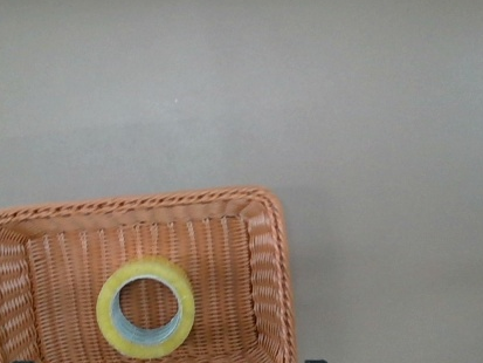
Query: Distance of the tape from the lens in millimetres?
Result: 523 mm
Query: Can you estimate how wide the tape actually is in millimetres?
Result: 111 mm
